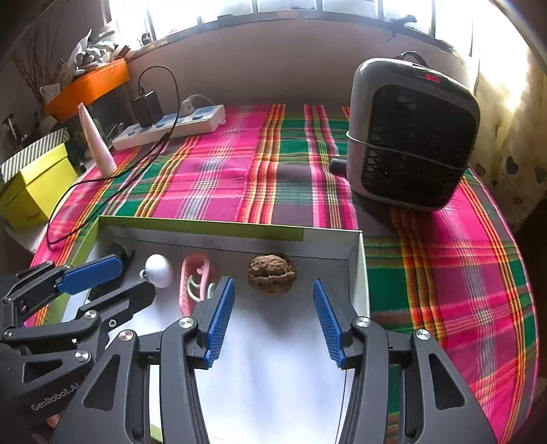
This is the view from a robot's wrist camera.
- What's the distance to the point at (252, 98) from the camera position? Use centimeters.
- 43.1 cm.
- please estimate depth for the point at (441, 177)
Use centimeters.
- Roughly 13.1 cm.
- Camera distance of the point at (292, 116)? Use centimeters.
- I'd say 32.9 cm.
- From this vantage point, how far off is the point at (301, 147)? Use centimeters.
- 25.9 cm or so.
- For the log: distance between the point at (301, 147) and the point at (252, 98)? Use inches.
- roughly 11.0 in
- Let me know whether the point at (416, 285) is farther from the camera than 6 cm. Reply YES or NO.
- YES
